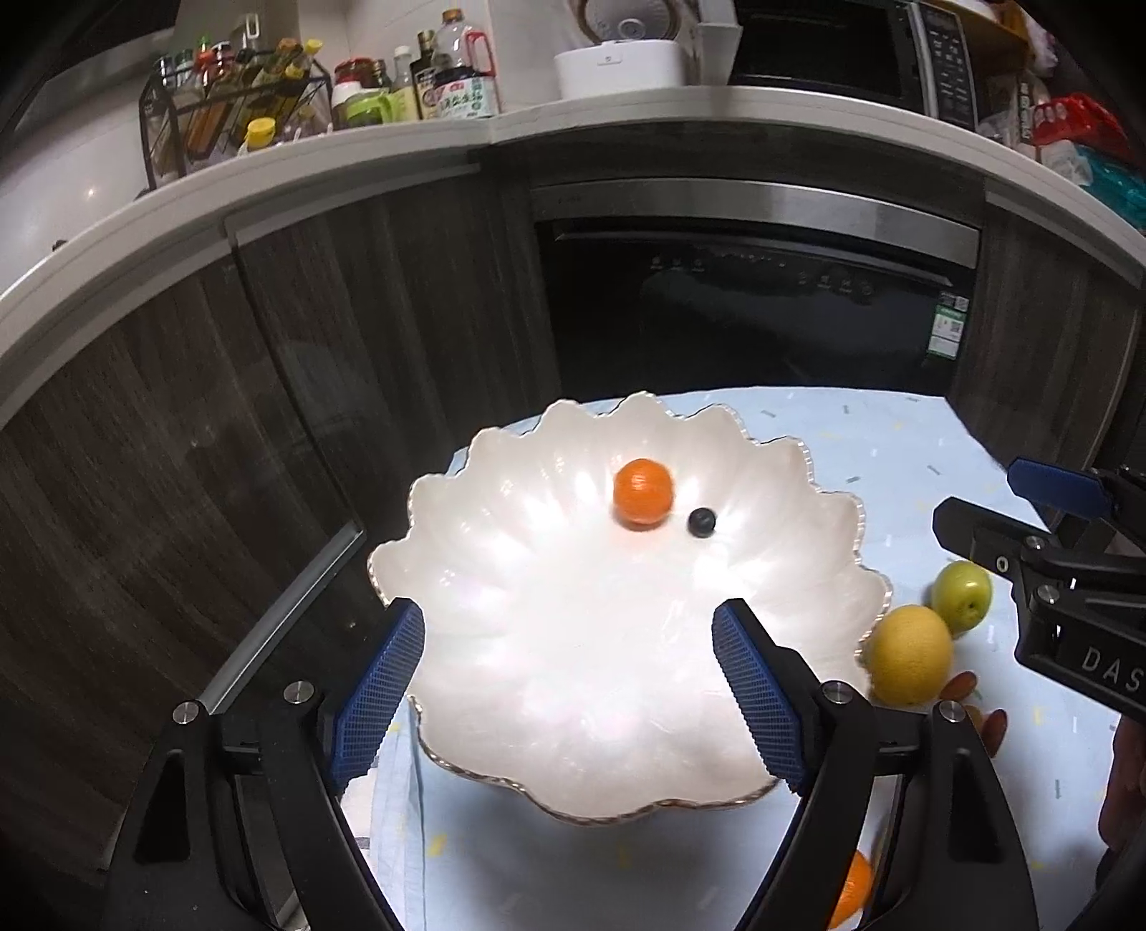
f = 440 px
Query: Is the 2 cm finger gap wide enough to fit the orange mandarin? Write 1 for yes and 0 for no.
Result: 0
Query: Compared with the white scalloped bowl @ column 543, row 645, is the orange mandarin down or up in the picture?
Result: Up
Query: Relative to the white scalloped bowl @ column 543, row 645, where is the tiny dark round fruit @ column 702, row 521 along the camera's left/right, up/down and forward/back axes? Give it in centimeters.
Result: Right 10.7 cm, up 7.1 cm, forward 4.2 cm
